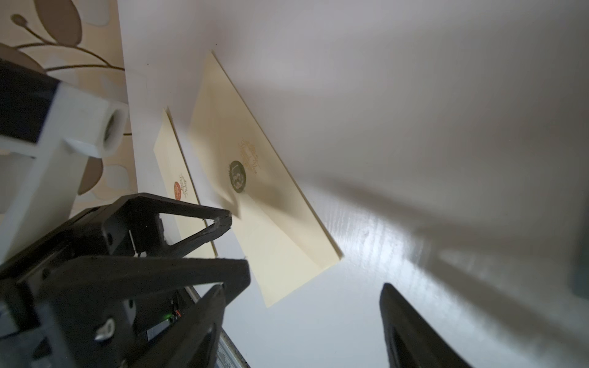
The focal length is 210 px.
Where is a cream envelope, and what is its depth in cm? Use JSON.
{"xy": [287, 247], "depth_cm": 16.9}
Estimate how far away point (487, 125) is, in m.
0.08
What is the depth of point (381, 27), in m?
0.10
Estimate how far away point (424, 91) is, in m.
0.09
